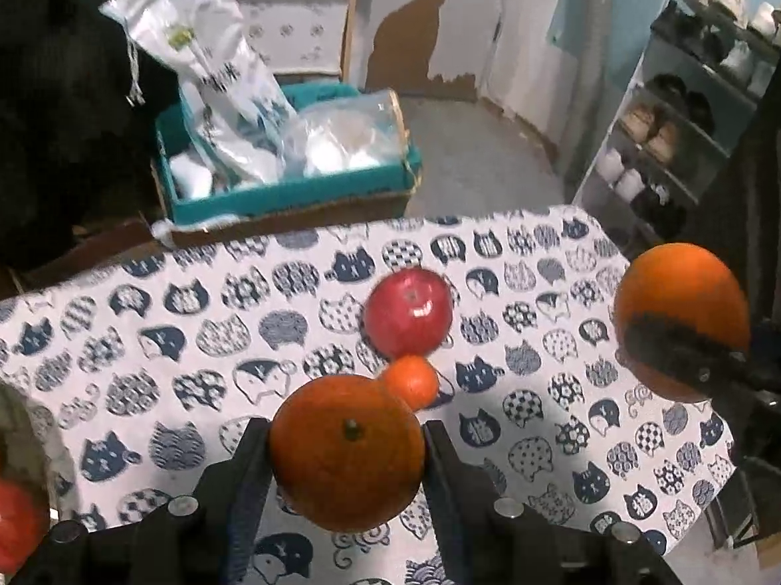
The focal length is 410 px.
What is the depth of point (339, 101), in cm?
48.6
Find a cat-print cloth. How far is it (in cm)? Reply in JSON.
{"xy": [144, 366], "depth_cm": 27.2}
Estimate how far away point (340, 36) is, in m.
0.603
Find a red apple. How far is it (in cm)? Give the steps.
Pixel: (410, 305)
Endpoints: (363, 316), (452, 309)
Apparent size = sqrt((452 - 363)^2 + (316 - 309)^2) = 89 px
Real size: about 6.9 cm
Depth = focal length * real size / apparent size = 410 * 6.9 / 89 = 31.8 cm
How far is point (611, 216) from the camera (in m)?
1.044
